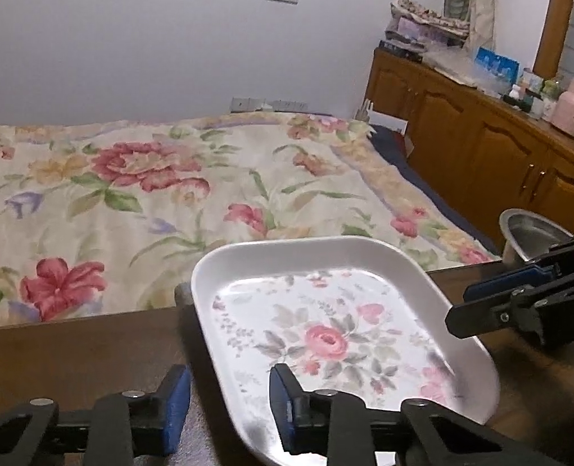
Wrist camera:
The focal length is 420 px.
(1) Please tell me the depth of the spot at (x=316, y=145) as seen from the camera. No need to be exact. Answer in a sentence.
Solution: The camera is separated from the spot at (x=316, y=145) by 1.2 m.
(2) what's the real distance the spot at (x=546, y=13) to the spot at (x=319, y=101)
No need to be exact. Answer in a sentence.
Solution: The Euclidean distance from the spot at (x=546, y=13) to the spot at (x=319, y=101) measures 1.3 m.
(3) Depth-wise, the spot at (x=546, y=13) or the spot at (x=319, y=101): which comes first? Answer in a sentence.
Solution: Of the spot at (x=546, y=13) and the spot at (x=319, y=101), the lower depth value goes to the spot at (x=546, y=13).
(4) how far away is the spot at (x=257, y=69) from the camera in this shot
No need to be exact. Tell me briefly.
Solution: The depth of the spot at (x=257, y=69) is 2.0 m.
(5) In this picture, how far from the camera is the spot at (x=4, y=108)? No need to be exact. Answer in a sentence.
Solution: Measured from the camera, the spot at (x=4, y=108) is 1.5 m away.
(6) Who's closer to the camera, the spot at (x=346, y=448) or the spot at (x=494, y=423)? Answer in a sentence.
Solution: Measured from the camera, the closer of the spot at (x=346, y=448) and the spot at (x=494, y=423) is the spot at (x=346, y=448).
